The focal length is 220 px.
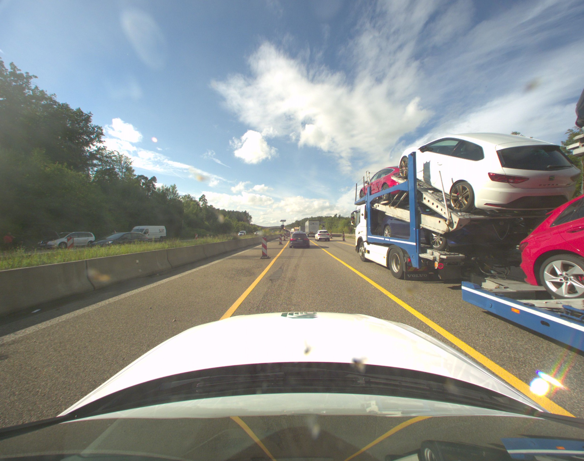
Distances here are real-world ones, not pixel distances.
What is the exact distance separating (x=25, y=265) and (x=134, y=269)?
9.02ft

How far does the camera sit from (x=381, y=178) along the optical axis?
8853mm

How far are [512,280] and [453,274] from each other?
1137 mm

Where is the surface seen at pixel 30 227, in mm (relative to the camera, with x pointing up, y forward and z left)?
(194, 22539, 27399)

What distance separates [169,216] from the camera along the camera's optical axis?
48170 mm

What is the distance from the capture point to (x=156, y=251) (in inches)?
345

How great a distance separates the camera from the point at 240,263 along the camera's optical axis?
35.1ft

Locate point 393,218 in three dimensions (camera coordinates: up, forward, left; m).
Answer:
(0.39, 7.78, -3.47)

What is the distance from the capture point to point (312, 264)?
1002 centimetres

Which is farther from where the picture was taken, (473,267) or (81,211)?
(81,211)

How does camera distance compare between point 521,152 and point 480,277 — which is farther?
point 480,277

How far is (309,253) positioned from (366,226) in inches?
232

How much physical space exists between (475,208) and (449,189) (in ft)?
2.71

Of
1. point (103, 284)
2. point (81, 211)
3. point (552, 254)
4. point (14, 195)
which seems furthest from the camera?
point (81, 211)

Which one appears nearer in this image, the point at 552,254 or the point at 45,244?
the point at 552,254

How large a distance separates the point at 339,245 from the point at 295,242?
648 cm

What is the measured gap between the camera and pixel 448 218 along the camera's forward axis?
462cm

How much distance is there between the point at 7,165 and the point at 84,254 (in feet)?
80.6

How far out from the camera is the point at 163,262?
29.8 feet

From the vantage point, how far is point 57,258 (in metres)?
5.78

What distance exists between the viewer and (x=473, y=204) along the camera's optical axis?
4253mm

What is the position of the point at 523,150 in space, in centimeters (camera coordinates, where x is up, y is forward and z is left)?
(131, 371, -386)

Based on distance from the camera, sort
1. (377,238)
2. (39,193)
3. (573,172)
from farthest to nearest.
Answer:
(39,193), (377,238), (573,172)
